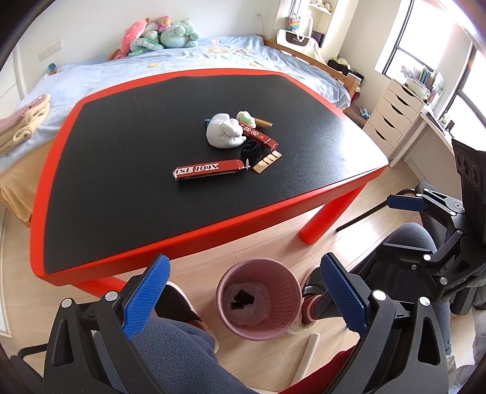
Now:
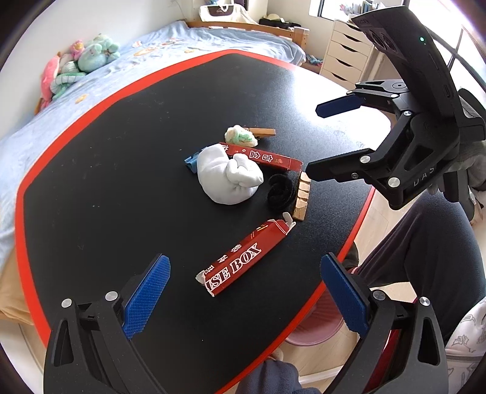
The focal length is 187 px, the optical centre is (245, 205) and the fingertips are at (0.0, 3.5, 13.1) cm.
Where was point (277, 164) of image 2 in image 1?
[259, 138]
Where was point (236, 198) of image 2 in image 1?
[221, 142]
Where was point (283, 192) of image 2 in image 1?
[251, 148]
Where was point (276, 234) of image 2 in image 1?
[233, 165]
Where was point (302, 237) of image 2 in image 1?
[253, 181]
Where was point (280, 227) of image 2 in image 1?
[238, 163]
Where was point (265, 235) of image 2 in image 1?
[225, 163]
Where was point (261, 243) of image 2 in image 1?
[221, 165]
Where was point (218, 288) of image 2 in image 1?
[181, 175]
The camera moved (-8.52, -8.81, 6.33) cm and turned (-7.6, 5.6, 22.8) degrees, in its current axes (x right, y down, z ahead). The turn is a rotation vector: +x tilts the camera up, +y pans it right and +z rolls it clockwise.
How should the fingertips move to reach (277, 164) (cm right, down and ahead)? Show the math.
Same point in image 1: (259, 138)
Lens distortion: small
Without the rotation = (259, 138) rotated by (7.6, -5.6, -22.8) degrees = (208, 112)
Parallax in x = 208 - 277 = -69 px
Pixels from centre = 208 - 245 = -37 px
Depth = (focal length * move right - pixels from centre * move ahead) / parallax = (187 * (-8.52) - (-37) * 6.33) / (-69) = (-1593.24 - (-234.21)) / (-69) = -1359.03 / (-69) = 19.7 cm
Right of the camera ≈ 3.5 cm
Down from the camera ≈ -4.5 cm
Offset = (right, down, depth) - fingertips = (3.5, -4.5, 19.7) - (0.0, 3.5, 13.1) = (3.5, -8.0, 6.6) cm
Between the fingers? no
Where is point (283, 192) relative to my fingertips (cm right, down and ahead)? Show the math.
Same point in image 1: (251, 148)
Lens distortion: small
Without the rotation = (251, 148) rotated by (7.6, -5.6, -22.8) degrees = (204, 126)
Parallax in x = 204 - 283 = -79 px
Pixels from centre = 204 - 245 = -41 px
Depth = (focal length * move right - pixels from centre * move ahead) / parallax = (187 * (-8.52) - (-41) * 6.33) / (-79) = (-1593.24 - (-259.53)) / (-79) = -1333.71 / (-79) = 16.9 cm
Right of the camera = (x - centre x) * depth / focal length = (283 - 245) * 16.9 / 187 = 3.4 cm
Down from the camera = (y - centre y) * depth / focal length = (192 - 205) * 16.9 / 187 = -1.2 cm
Offset = (right, down, depth) - fingertips = (3.4, -1.2, 16.9) - (0.0, 3.5, 13.1) = (3.4, -4.7, 3.8) cm
Between the fingers? no
